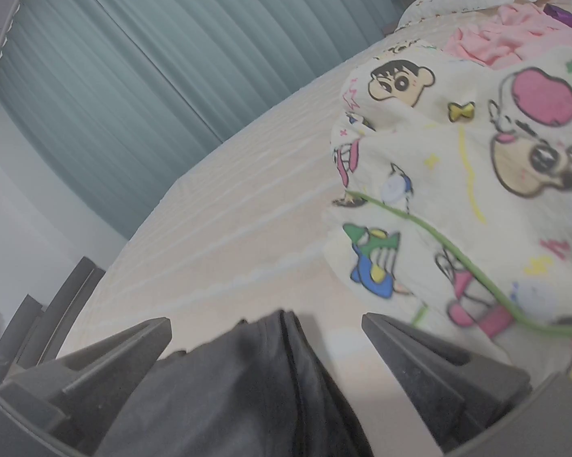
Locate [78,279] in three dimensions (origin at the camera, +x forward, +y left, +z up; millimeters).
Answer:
(1379, 1903, -513)

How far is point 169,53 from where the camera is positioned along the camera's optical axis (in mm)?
966

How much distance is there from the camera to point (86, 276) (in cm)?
146.3

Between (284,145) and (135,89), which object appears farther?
(135,89)

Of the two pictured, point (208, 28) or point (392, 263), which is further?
point (208, 28)

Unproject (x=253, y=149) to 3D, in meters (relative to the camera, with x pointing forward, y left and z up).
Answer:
(0.532, 0.084, 0.211)

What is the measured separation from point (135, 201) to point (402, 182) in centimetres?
221.3

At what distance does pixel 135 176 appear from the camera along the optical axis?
1.542 meters

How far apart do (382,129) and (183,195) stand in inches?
27.49

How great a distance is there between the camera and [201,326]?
7.00 inches

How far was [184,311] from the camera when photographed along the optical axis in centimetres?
20.8

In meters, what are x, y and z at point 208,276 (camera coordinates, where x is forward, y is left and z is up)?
(0.229, 0.088, -0.056)

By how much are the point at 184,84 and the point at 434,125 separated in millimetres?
1558

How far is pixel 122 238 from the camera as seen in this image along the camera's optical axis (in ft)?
6.359

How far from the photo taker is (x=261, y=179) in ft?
1.099

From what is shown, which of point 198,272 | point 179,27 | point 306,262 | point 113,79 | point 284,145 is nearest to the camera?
point 306,262

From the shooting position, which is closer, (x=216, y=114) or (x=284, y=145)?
(x=284, y=145)

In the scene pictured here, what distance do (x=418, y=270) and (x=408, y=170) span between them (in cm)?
4.9

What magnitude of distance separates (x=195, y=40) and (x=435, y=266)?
158.4cm

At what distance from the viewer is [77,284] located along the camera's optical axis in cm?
134.8

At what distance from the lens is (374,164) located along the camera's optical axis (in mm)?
119

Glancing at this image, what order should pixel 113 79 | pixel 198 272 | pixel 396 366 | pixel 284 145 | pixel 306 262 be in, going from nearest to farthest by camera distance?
pixel 396 366 < pixel 306 262 < pixel 198 272 < pixel 284 145 < pixel 113 79

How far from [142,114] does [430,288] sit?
1811 millimetres
